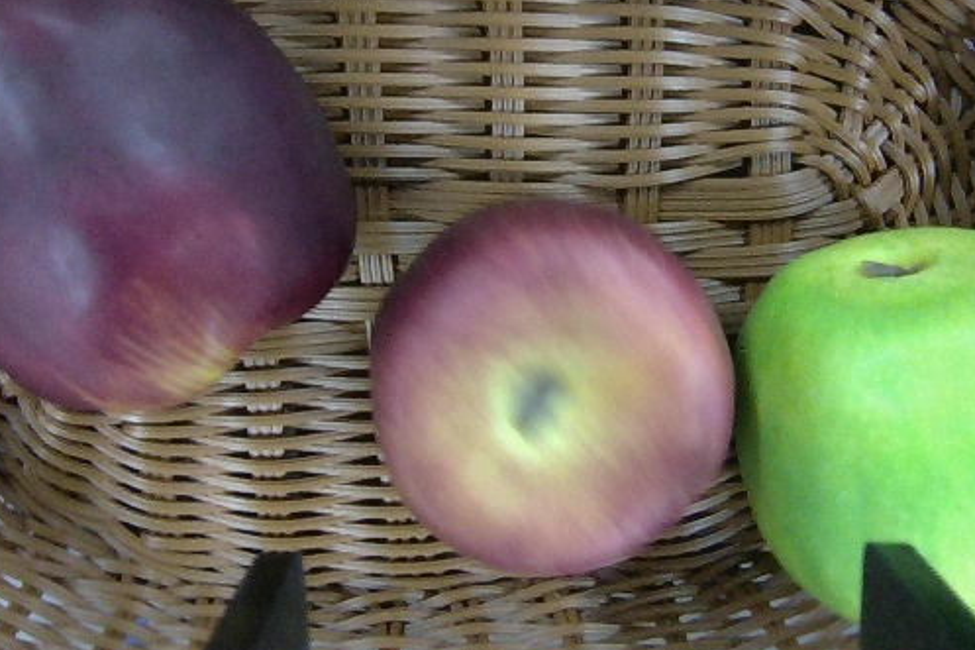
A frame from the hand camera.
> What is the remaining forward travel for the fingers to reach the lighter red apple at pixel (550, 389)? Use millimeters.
6mm
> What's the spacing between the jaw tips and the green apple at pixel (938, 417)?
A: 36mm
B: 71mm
B
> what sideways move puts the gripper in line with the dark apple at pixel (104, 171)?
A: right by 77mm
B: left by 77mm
B
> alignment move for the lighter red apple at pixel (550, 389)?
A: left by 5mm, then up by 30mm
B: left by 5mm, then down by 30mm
A
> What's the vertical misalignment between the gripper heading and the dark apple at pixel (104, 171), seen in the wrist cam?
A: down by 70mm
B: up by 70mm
B
